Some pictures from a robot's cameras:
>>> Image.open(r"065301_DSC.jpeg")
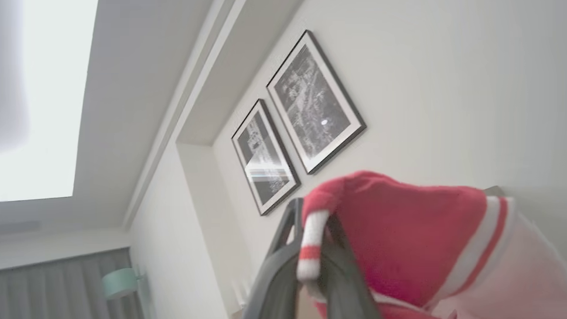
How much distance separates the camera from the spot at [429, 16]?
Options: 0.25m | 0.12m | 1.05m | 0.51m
1.05m
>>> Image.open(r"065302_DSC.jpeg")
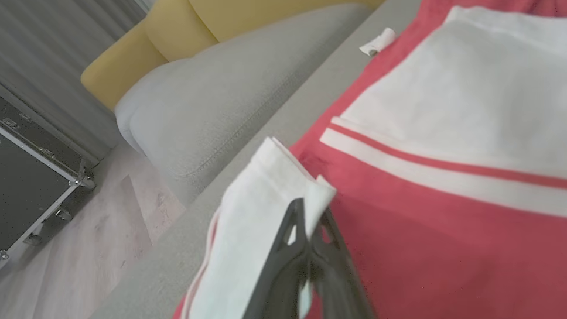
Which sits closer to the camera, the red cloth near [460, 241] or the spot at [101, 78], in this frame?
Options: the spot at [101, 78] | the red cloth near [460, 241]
the red cloth near [460, 241]
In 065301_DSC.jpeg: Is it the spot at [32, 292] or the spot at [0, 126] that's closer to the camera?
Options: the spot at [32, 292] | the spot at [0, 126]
the spot at [0, 126]
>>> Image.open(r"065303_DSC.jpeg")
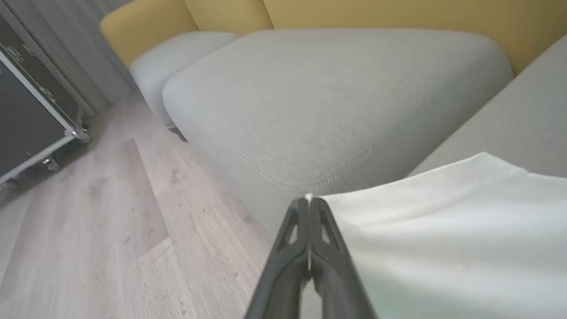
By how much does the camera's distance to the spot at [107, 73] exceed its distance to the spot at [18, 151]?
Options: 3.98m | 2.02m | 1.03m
1.03m
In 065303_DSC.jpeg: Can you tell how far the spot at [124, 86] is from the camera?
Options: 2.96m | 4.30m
2.96m
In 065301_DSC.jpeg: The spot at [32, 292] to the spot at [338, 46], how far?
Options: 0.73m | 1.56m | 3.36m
3.36m
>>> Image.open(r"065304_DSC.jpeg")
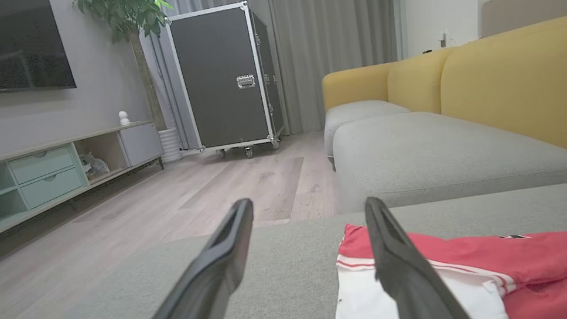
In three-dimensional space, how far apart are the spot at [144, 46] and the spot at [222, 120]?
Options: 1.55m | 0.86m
1.55m
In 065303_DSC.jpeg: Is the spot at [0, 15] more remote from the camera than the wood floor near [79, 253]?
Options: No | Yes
Yes
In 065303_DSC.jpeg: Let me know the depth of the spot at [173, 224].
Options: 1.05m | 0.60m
1.05m
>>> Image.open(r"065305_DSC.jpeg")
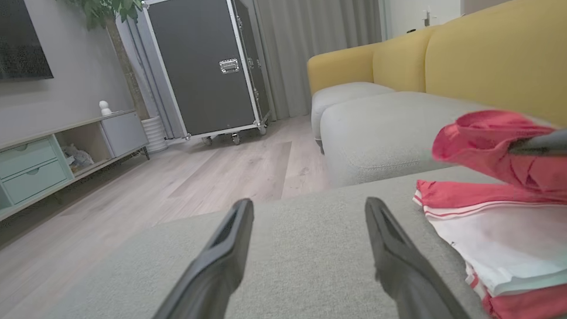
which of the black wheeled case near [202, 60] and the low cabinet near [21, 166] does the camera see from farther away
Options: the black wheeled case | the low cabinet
the black wheeled case
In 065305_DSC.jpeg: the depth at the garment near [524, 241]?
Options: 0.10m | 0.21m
0.21m
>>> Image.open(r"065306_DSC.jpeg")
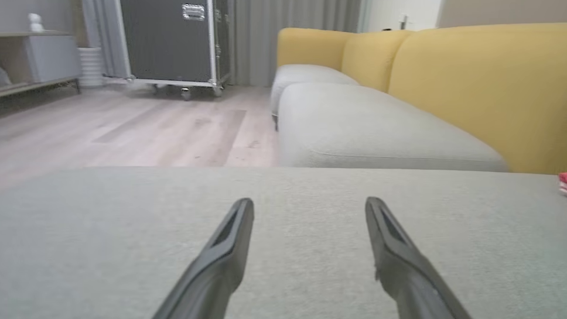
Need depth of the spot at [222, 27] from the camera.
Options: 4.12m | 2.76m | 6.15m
2.76m
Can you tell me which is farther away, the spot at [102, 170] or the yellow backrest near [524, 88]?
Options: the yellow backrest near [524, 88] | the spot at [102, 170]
the yellow backrest near [524, 88]
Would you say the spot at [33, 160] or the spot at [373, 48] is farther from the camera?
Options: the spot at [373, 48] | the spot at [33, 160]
the spot at [373, 48]
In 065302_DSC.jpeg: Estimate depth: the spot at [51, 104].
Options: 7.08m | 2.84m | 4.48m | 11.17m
2.84m
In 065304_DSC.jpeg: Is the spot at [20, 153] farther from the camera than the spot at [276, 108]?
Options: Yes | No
No
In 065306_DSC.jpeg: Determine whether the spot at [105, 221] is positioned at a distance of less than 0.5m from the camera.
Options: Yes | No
Yes
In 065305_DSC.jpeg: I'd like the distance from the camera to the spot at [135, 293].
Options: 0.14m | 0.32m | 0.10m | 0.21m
0.32m
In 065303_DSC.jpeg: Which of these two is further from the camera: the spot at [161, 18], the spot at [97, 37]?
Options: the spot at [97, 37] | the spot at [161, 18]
the spot at [97, 37]
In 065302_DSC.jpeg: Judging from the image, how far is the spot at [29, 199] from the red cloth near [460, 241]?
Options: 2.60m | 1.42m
2.60m
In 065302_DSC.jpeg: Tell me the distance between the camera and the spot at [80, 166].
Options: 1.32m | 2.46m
2.46m
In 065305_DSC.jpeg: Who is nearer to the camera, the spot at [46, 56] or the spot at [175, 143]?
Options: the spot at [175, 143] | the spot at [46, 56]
the spot at [46, 56]
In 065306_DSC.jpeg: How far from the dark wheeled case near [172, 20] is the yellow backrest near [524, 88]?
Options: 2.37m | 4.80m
2.37m
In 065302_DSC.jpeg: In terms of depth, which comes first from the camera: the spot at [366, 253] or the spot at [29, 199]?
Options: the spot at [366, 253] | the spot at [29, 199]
the spot at [366, 253]
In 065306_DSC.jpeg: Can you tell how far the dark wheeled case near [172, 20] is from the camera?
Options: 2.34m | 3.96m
2.34m
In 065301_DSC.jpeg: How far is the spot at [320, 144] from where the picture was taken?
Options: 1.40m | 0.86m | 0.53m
1.40m
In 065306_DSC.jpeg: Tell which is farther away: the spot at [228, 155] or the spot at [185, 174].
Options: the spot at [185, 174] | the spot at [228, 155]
the spot at [228, 155]
